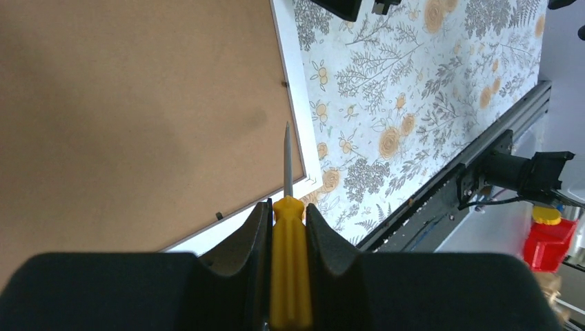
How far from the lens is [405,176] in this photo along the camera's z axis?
16.83 inches

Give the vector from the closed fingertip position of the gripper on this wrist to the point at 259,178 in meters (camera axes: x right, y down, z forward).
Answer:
(-0.030, -0.010, 0.129)

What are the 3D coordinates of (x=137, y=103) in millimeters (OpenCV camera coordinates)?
(-108, -45, 203)

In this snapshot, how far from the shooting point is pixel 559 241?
856mm

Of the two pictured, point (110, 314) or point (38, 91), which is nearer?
point (110, 314)

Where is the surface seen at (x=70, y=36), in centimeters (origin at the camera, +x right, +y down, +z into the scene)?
(-13.1, -7.7, 17.1)

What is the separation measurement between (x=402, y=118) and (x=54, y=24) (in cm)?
35.6

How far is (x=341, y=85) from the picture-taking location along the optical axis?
0.313m

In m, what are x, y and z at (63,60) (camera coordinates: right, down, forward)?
(-0.135, -0.064, 0.172)

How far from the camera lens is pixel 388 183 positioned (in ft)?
1.337

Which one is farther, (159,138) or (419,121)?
(419,121)

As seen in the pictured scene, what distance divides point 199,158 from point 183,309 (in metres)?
0.212

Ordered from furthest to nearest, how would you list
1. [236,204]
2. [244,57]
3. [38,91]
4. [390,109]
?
[390,109], [236,204], [244,57], [38,91]

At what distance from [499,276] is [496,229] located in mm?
843

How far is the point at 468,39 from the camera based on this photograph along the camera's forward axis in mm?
435

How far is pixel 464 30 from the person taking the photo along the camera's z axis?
42.3cm

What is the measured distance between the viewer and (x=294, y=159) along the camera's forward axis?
0.300 meters

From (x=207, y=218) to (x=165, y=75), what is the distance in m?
0.120

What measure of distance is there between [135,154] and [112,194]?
0.103ft

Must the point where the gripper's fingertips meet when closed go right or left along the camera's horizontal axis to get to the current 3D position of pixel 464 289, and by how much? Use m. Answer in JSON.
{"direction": "right", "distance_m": 0.020}

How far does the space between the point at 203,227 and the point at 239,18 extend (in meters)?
0.173

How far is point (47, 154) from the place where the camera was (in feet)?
0.588

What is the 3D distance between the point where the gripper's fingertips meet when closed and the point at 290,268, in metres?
0.055

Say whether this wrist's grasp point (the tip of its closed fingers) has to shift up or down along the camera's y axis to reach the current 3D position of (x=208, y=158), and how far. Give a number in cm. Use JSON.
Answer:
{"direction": "up", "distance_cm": 2.7}

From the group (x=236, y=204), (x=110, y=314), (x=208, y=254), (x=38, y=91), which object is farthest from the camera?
(x=236, y=204)

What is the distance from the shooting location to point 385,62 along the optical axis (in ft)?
1.125

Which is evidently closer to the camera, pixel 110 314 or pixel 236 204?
pixel 110 314
